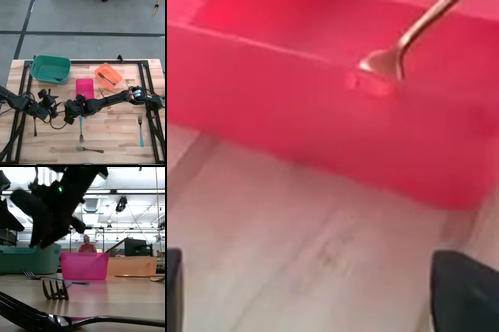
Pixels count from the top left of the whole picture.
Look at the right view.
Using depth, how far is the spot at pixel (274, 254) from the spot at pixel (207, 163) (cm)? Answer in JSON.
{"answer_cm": 5.5}
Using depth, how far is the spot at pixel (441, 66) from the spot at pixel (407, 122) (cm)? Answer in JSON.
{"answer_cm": 9.4}
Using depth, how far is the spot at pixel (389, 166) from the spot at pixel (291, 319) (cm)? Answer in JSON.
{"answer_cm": 6.5}
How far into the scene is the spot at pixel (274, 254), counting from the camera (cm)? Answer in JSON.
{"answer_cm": 26.1}
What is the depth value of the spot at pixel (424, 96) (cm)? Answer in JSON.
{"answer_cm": 21.8}
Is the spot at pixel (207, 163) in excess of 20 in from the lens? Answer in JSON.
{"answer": false}
